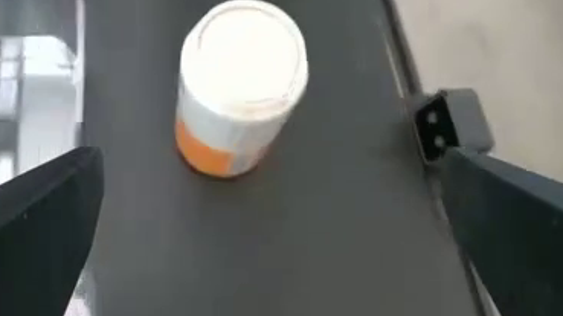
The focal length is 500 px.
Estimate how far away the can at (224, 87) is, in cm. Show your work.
Physical size: about 6.3 cm
Edge pixels: (179, 83), (304, 94)
Size in pixels = sqrt((304 - 179)^2 + (94 - 83)^2) = 125 px
Distance from the camera = focal length * physical size / size in pixels = 500 * 6.3 / 125 = 25.2 cm
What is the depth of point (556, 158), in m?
1.375
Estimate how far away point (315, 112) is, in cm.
36.4
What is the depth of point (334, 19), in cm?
40.5
